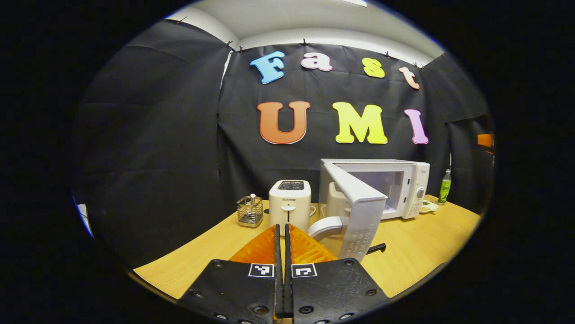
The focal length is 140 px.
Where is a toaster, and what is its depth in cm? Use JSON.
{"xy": [289, 203], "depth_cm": 38.0}
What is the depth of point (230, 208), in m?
0.872
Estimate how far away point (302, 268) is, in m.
0.064
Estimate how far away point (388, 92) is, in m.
0.734
